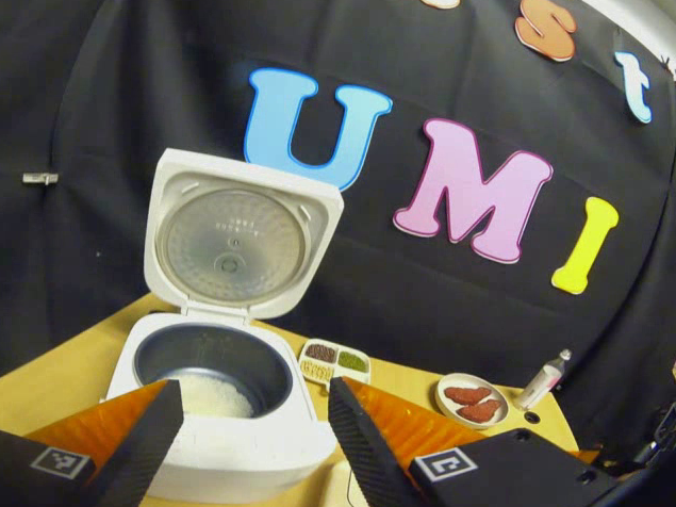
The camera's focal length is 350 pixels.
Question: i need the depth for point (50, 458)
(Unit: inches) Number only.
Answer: 2.0

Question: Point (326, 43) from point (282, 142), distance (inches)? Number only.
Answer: 11.7

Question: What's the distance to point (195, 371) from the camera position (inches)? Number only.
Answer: 18.6

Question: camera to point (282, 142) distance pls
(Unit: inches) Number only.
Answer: 28.7

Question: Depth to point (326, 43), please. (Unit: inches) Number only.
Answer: 25.6

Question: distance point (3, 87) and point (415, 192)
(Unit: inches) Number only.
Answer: 39.4

